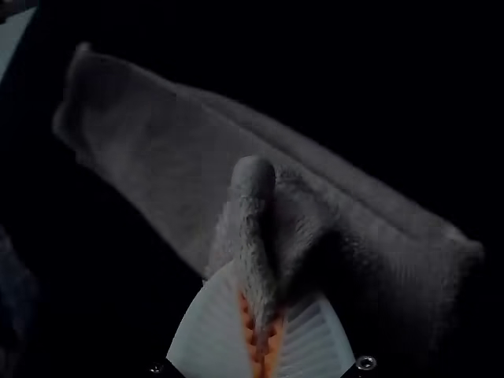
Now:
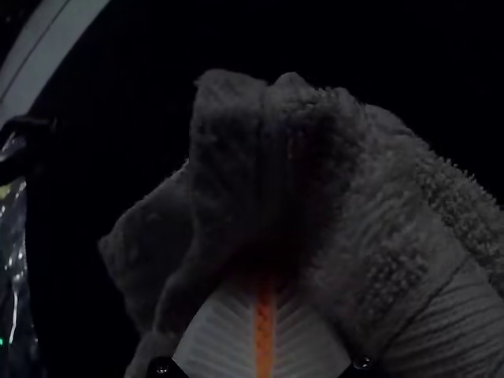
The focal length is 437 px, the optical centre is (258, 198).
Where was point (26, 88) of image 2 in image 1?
out of view
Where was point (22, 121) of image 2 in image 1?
out of view
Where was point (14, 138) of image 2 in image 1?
out of view
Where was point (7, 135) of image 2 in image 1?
out of view
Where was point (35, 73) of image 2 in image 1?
out of view
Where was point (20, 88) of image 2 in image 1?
out of view
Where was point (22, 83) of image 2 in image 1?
out of view
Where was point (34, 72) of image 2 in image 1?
out of view
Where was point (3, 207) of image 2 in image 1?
out of view
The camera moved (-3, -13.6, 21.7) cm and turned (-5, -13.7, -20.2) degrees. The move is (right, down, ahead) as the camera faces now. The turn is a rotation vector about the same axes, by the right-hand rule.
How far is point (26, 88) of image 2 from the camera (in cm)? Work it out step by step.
Same point in image 1: out of view, so can't triangulate
Estimated depth ≈ 42.1 cm
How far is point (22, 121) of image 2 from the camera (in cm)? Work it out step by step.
Same point in image 1: out of view, so can't triangulate
Estimated depth ≈ 32.9 cm
